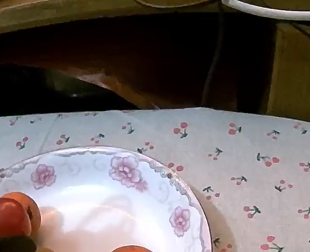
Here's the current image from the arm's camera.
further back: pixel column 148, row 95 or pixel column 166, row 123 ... Pixel column 148, row 95.
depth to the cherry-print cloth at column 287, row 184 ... 241 mm.
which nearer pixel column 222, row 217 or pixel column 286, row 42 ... Pixel column 222, row 217.
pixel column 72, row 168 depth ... 246 mm.
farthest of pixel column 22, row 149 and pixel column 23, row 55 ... Pixel column 23, row 55.
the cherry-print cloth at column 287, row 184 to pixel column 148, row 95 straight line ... 181 mm.
